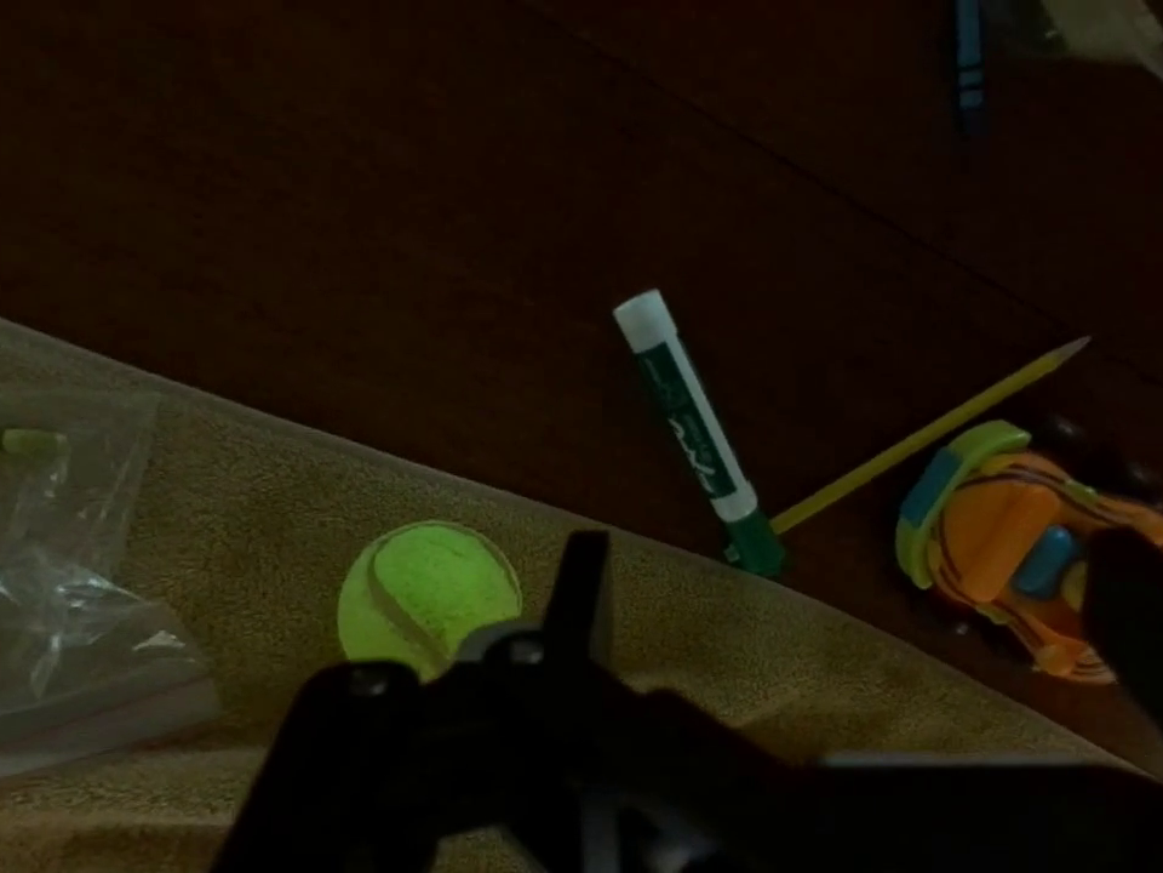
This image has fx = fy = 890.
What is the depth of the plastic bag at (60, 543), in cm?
31.7
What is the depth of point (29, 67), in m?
0.282
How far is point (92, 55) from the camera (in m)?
0.283
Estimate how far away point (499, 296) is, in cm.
32.4
